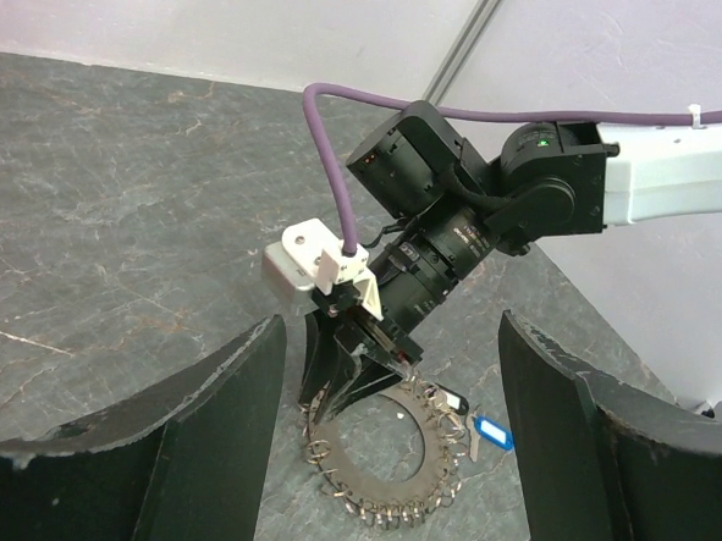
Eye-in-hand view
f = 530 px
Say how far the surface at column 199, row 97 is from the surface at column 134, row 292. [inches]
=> The distance is about 14.3 inches.
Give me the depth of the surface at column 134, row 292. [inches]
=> That's 18.4 inches.
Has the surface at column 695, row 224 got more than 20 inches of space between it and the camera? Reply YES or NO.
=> YES
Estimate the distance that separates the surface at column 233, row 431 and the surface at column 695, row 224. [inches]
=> Roughly 32.3 inches in a straight line.
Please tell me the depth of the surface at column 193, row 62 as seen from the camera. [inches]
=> Its depth is about 29.5 inches.
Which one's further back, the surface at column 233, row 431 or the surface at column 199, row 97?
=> The surface at column 199, row 97.
